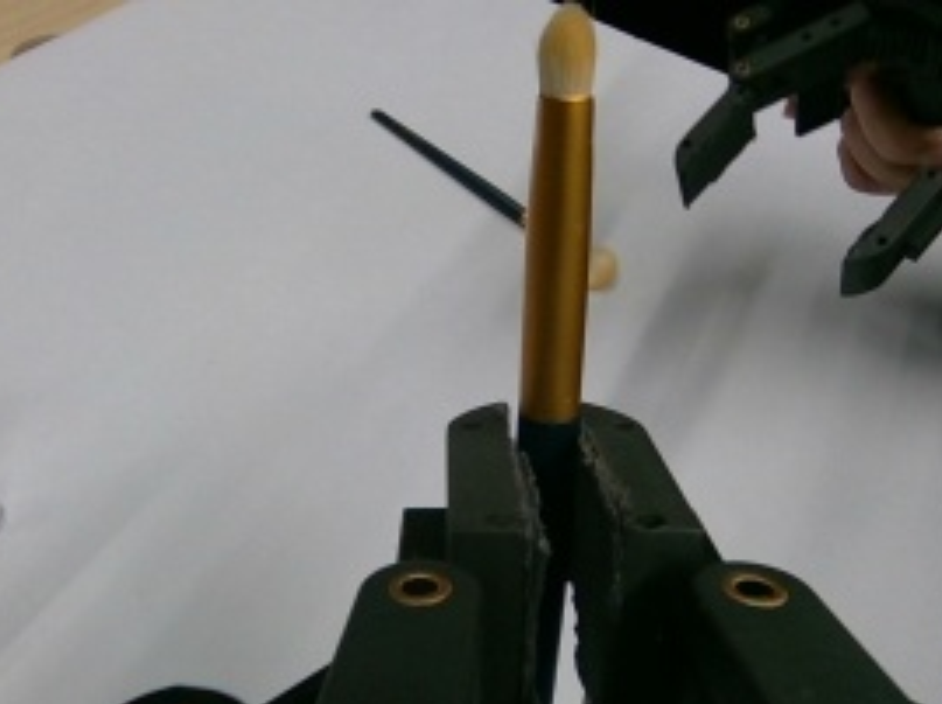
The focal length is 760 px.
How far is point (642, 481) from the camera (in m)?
0.08
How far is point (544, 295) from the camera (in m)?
0.09
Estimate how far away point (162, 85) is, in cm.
39.3
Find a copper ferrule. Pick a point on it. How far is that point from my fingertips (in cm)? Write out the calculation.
Where the fingertips would meet: at (537, 471), depth: about 11.4 cm
Copper ferrule: at (558, 218), depth: about 8.6 cm
Ahead = object depth - fingertip depth = 8.6 - 11.4 = -2.8 cm
Right of the fingertips: about 0.0 cm
Down from the fingertips: about -3.0 cm
Straight-line distance = sqrt(ahead^2 + right^2 + down^2) = sqrt((-2.8)^2 + 0.0^2 + (-3.0)^2) = 4.1 cm
